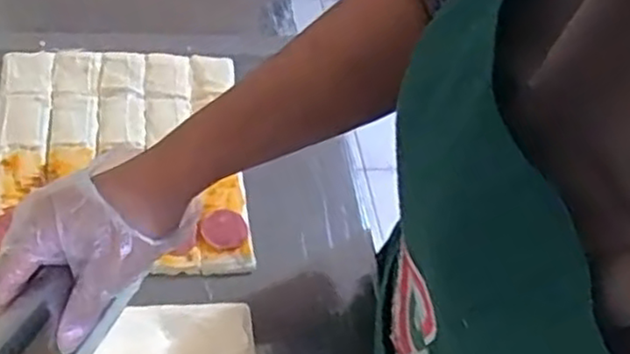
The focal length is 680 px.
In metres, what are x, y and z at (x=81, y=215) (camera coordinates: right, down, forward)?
(-0.134, 0.022, 0.372)

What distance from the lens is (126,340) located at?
0.563m

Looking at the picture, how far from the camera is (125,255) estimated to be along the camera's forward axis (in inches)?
14.91

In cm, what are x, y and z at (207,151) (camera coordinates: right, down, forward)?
(-6.7, -1.6, 40.9)

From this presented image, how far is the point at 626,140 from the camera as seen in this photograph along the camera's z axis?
0.764ft

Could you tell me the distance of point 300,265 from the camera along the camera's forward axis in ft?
2.244

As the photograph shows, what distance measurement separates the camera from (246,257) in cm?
64.3

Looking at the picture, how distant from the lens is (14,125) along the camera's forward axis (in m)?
0.640

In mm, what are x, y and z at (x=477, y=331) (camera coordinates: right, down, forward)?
(54, 55, 259)

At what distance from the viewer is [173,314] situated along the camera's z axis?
0.590 m

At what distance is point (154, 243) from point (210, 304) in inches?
9.47

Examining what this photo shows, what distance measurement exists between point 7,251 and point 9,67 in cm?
37.2

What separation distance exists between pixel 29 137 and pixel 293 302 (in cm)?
31.0

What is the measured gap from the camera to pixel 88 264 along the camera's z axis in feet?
1.231

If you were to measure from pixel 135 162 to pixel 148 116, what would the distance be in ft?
0.962

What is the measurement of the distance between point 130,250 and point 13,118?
34.5 centimetres

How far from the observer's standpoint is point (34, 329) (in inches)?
14.69
